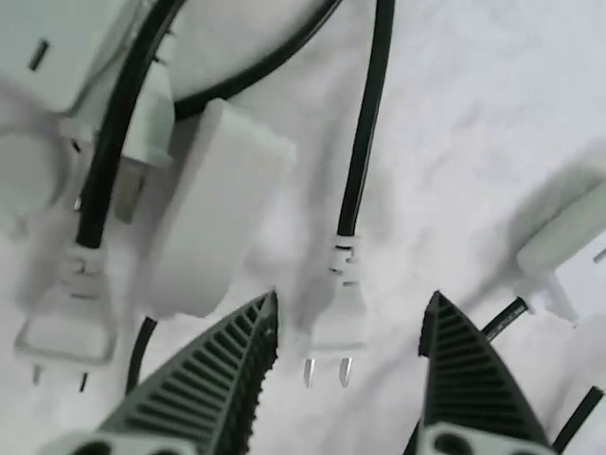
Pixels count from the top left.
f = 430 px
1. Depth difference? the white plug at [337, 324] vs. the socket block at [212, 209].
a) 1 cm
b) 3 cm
b
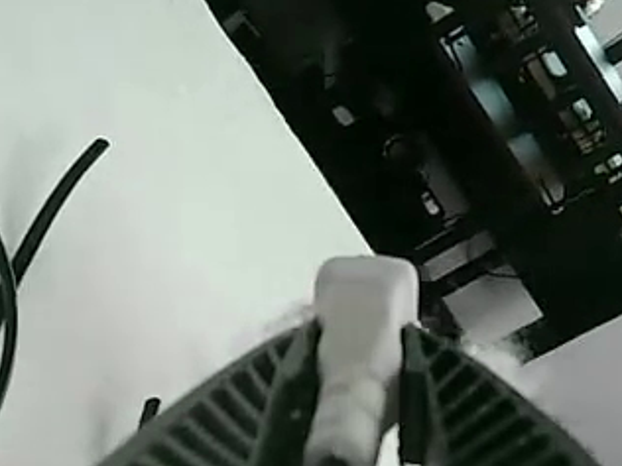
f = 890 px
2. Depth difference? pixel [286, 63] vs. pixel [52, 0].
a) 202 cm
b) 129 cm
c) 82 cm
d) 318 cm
b
